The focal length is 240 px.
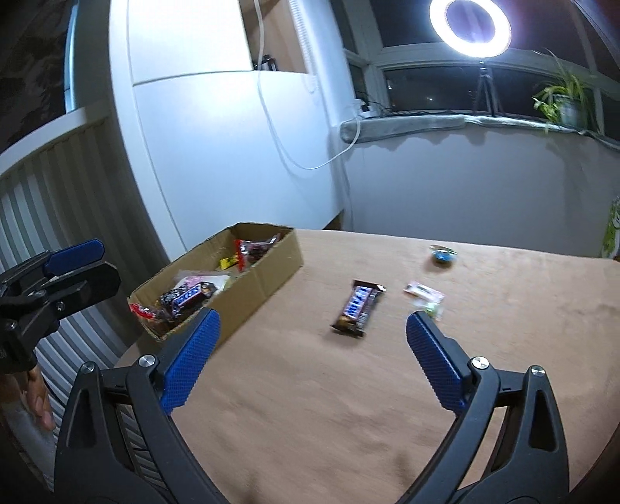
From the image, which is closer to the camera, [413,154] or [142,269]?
[142,269]

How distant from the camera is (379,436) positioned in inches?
5.55

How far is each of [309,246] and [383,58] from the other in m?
1.388

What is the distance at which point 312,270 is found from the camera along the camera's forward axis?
37.3 cm

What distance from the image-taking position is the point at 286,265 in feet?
1.176

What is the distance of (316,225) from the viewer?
78.2 cm

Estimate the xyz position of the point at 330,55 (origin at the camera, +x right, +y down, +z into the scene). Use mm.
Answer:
(74, -759, 730)

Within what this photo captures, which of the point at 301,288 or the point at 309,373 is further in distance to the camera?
the point at 301,288

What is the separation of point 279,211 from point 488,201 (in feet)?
2.141

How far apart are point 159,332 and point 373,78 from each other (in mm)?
1585

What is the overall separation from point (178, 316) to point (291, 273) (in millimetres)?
182

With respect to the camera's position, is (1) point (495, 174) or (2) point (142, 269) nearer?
(2) point (142, 269)

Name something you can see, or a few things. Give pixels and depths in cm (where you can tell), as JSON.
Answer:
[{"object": "round blue-green candy", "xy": [442, 254], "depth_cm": 30.4}, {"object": "small white-and-green candy", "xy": [424, 297], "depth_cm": 26.3}, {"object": "ribbed radiator", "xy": [47, 186]}, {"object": "cardboard box", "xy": [271, 271], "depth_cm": 33.1}]

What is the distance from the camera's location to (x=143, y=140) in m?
0.294

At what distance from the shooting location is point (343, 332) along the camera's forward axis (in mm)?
255

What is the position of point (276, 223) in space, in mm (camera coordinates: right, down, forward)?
(-92, -57, 615)

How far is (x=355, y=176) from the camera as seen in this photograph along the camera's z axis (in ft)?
2.726

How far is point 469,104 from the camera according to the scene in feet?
3.311
